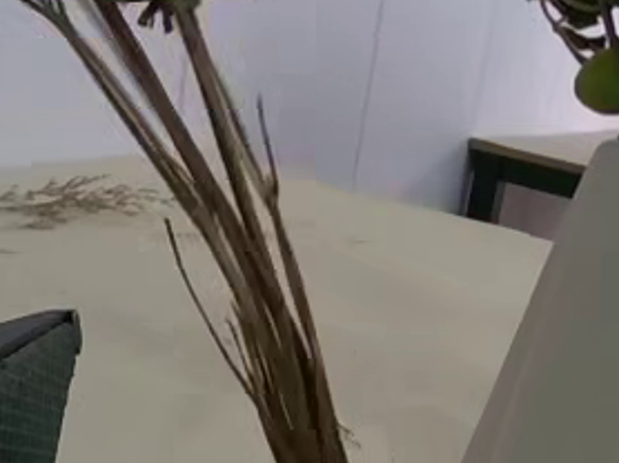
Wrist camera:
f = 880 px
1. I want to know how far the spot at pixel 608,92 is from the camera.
24.5 centimetres, roughly.
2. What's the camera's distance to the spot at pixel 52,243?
The depth is 57.9 centimetres.
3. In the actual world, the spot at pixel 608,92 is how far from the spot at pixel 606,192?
Estimated: 3.1 centimetres.
